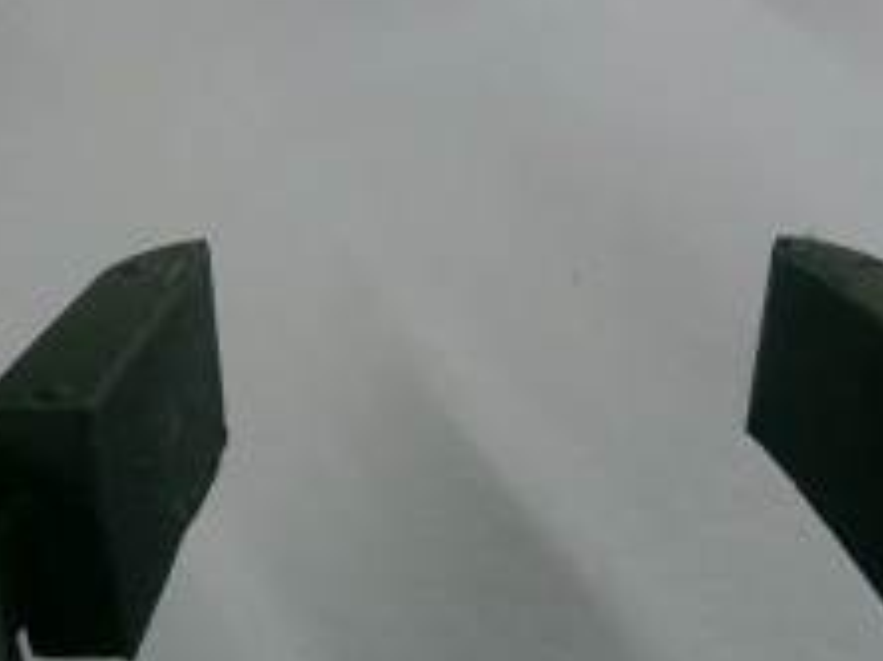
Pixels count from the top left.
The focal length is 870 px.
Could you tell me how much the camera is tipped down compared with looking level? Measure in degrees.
60
